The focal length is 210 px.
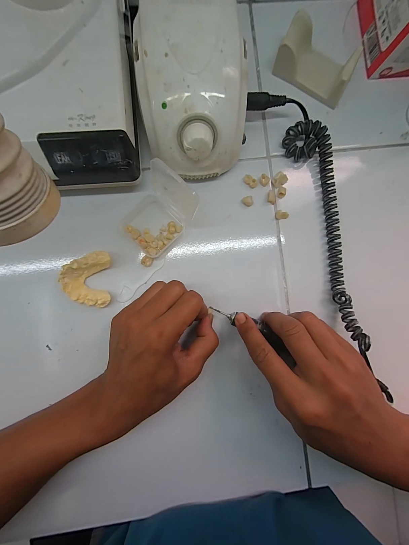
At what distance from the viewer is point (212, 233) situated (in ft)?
0.825

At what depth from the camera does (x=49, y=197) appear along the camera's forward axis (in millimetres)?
133

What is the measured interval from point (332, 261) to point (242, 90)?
202mm

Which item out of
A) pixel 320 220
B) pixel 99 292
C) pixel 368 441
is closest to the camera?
pixel 368 441

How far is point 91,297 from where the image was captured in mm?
230

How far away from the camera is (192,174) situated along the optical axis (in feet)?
0.755

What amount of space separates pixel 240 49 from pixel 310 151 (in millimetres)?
125

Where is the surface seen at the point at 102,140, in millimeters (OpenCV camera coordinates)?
(-88, -114, 182)

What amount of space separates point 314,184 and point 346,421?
0.253m

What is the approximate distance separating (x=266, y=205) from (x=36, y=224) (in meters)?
0.224

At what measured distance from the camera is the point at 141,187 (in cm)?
23.2

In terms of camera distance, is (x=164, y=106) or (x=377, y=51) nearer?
(x=164, y=106)

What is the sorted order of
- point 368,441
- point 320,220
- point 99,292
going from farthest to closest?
point 320,220 → point 99,292 → point 368,441

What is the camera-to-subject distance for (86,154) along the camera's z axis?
0.188m

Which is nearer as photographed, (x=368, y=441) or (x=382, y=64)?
(x=368, y=441)

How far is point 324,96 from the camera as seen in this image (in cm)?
25.2

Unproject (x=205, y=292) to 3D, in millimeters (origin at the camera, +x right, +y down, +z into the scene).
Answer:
(1, 24, 250)

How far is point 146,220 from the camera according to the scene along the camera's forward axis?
0.806 feet

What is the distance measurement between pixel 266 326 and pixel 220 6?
0.288m

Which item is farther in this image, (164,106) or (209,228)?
(209,228)

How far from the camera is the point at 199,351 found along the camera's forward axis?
0.208m

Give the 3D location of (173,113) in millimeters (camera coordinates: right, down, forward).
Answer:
(-27, -140, 185)

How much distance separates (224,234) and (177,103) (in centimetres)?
13.2
